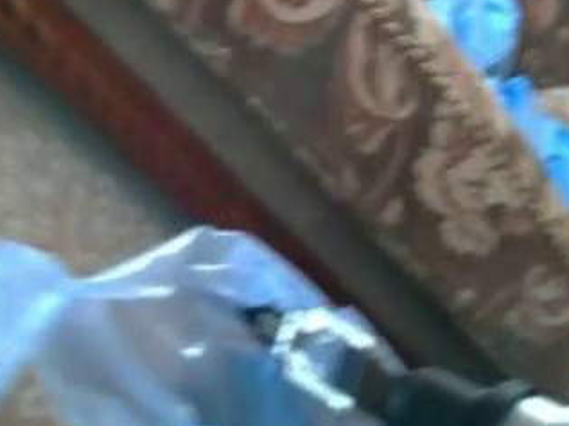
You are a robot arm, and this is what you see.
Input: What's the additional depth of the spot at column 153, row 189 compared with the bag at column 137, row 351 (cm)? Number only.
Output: 69.0
